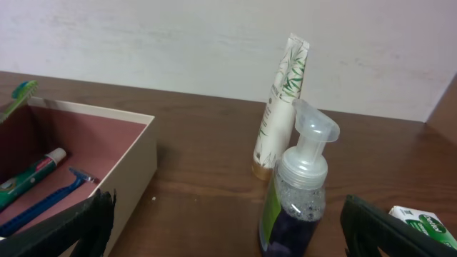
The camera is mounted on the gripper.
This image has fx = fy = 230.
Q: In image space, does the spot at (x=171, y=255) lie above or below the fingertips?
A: The spot at (x=171, y=255) appears below the fingertips in the image.
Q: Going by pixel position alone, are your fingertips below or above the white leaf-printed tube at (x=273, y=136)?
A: In the photo, the fingertips are below the white leaf-printed tube at (x=273, y=136).
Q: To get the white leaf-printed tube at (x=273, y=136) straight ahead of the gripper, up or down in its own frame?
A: You'd move down.
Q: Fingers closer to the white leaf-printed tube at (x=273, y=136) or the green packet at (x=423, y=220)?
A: The nearer one: the white leaf-printed tube.
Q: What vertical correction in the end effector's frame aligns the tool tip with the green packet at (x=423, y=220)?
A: The gripper should go 15.1 cm down.
